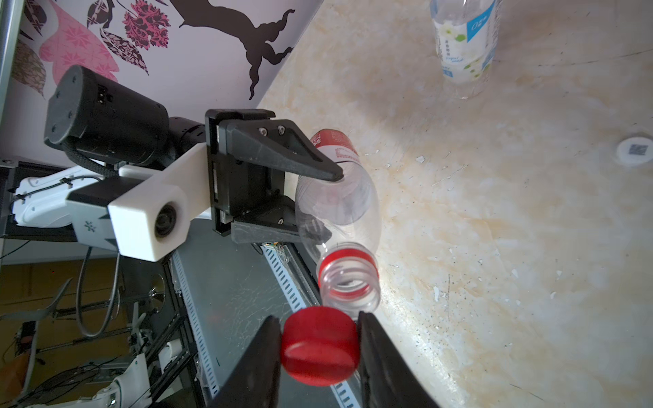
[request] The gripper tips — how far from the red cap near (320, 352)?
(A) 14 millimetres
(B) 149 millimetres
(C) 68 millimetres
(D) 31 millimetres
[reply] (A) 14 millimetres
